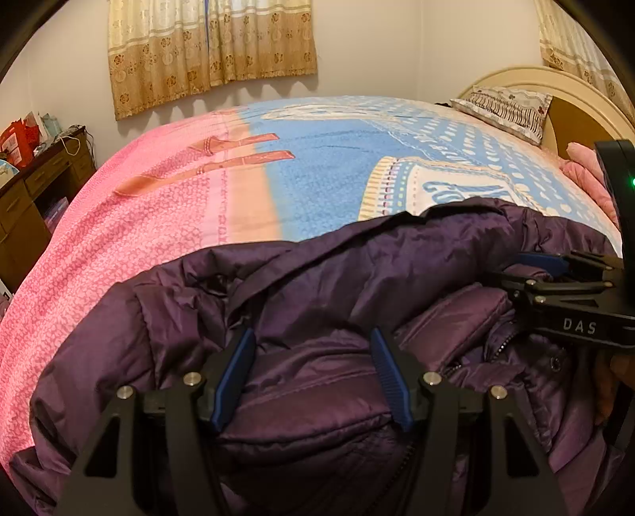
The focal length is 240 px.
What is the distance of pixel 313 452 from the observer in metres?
0.079

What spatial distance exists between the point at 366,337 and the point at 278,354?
0.048 meters

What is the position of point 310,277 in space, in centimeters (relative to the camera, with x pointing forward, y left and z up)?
(13.7, 0.0, -0.4)

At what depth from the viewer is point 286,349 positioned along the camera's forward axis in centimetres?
12.4

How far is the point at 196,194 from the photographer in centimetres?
24.8

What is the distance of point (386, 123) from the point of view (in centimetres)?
48.0

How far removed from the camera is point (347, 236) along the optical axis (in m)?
0.144

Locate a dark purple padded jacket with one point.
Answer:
[357, 285]

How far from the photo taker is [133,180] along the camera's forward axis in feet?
0.942

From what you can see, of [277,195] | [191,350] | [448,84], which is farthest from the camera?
[448,84]

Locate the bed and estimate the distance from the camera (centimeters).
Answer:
[317, 166], 29.3 centimeters

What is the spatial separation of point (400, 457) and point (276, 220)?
0.655ft

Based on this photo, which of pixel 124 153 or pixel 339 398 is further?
pixel 124 153

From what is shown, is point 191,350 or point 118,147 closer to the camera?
point 191,350

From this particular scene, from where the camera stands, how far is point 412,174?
26.9cm

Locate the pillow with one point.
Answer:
(504, 106)

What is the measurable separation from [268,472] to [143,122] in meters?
1.881

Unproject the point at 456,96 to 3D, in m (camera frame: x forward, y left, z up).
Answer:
(1.151, -1.037, 1.226)

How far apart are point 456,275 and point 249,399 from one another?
5.10 inches

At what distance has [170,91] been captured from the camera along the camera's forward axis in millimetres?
1038
